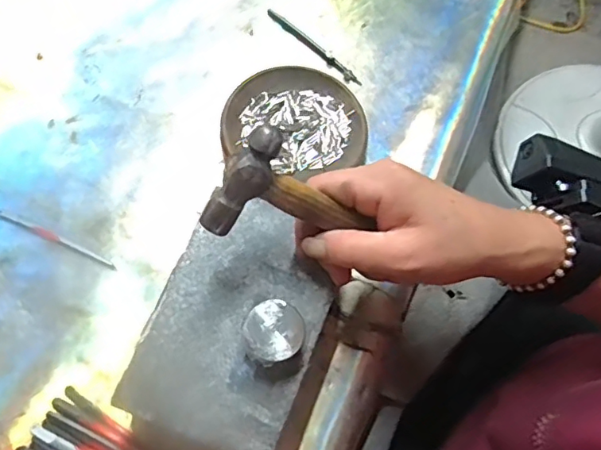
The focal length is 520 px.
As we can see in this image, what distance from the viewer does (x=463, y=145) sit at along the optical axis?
0.447 metres

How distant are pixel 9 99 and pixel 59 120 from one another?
48 millimetres

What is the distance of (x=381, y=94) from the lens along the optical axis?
449mm

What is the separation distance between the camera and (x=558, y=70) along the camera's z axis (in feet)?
3.588

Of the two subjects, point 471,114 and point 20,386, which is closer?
point 20,386

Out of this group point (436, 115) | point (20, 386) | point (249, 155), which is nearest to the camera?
point (249, 155)

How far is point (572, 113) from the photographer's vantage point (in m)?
1.037

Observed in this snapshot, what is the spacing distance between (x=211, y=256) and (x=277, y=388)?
0.292 ft

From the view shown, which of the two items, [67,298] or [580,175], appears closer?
[580,175]

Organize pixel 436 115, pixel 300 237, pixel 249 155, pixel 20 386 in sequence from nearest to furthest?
pixel 249 155, pixel 300 237, pixel 20 386, pixel 436 115

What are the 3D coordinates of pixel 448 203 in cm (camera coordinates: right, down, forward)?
(7.9, -1.2, 29.4)

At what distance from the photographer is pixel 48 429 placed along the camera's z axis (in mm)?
337

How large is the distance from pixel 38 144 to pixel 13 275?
0.108m

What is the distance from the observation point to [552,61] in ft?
3.975

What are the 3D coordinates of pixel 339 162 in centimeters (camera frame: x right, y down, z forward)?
(2.9, -4.9, 41.4)

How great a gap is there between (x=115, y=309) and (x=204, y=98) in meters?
0.188

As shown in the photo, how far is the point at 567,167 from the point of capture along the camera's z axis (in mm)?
333

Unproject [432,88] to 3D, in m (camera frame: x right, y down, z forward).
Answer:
(0.109, -0.115, 0.451)

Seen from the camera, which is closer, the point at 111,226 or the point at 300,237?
the point at 300,237

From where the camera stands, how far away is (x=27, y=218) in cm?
38.6

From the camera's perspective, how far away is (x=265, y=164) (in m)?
0.268

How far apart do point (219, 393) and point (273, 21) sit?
1.060 feet

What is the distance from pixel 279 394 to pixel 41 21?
1.256ft
